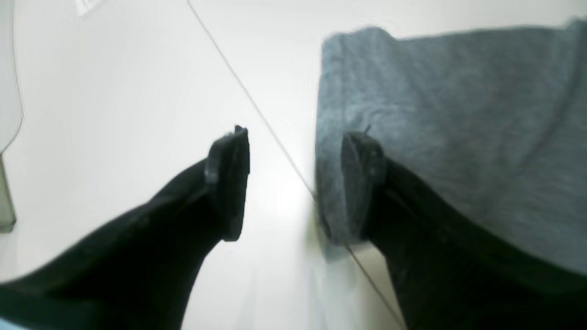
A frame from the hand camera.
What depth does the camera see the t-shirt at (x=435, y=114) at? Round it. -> 21 cm
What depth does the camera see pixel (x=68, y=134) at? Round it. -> 28 cm
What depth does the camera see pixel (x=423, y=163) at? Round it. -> 20 cm
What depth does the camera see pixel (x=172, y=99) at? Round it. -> 26 cm
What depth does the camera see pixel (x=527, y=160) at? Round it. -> 19 cm
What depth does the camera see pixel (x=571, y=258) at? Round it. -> 17 cm
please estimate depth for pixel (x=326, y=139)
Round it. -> 22 cm
